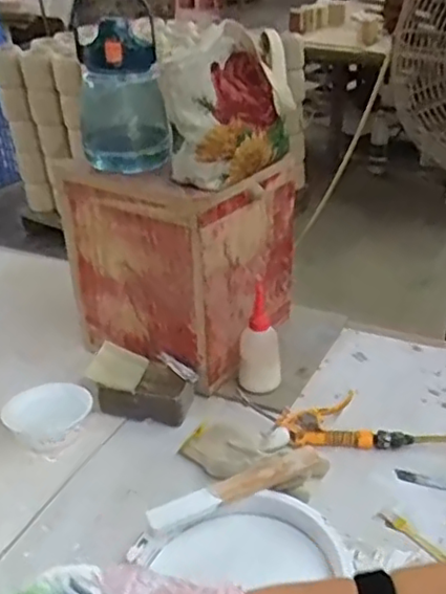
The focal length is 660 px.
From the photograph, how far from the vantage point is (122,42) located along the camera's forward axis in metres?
0.87

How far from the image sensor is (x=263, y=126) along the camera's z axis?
0.90 meters

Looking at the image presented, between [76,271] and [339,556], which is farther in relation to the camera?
[76,271]

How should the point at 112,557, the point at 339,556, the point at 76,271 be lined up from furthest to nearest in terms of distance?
the point at 76,271
the point at 112,557
the point at 339,556

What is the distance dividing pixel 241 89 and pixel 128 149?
0.652 ft

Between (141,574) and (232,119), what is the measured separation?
0.62 m

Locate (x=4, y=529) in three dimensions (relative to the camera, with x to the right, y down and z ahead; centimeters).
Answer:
(-25.3, 27.2, 78.1)

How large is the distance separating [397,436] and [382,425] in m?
0.06

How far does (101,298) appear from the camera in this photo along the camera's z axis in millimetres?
1031

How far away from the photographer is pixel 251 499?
0.70 meters

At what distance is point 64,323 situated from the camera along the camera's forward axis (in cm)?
110.7

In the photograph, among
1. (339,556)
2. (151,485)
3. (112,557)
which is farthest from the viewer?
(151,485)

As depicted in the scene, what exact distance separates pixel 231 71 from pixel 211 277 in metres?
0.26

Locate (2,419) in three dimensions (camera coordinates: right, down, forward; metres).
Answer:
(-0.291, 0.165, 0.904)

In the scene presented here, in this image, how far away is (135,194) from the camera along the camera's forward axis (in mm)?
907

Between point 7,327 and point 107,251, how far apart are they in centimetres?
27.1

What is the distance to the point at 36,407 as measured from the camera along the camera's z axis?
92.2 centimetres

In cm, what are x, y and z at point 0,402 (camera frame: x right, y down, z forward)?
(-31.4, 15.2, 96.6)

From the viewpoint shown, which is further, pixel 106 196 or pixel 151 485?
pixel 106 196

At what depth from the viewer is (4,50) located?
2665mm

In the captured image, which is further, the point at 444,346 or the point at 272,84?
the point at 444,346

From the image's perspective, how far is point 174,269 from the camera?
0.92 metres

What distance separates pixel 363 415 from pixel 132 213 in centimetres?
43.5
